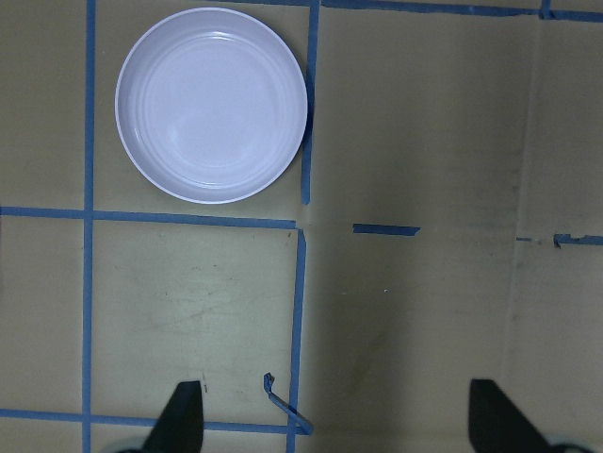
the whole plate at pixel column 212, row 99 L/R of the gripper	left
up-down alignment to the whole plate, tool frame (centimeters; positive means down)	-16
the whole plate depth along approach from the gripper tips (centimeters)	33
